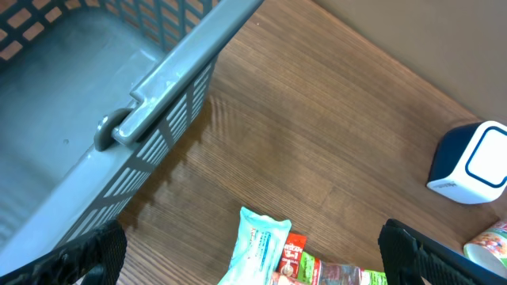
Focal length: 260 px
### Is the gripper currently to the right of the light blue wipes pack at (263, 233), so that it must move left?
no

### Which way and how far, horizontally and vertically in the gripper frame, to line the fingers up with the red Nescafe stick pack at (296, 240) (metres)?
right by 0.064 metres, down by 0.228 metres

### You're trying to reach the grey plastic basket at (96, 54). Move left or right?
left

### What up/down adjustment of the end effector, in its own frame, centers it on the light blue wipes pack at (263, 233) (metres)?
down by 0.206 metres

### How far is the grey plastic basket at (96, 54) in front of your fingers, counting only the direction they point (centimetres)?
31.6 centimetres

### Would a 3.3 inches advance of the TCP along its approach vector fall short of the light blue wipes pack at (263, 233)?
yes

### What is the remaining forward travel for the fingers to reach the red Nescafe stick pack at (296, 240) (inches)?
8.3 inches

